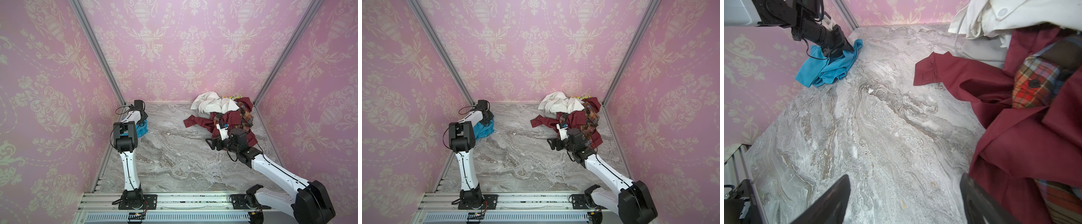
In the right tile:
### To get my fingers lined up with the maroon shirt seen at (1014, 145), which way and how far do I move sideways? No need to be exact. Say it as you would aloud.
right by one hundred forty millimetres

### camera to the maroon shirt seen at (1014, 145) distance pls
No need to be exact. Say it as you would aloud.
one hundred fifty-seven millimetres

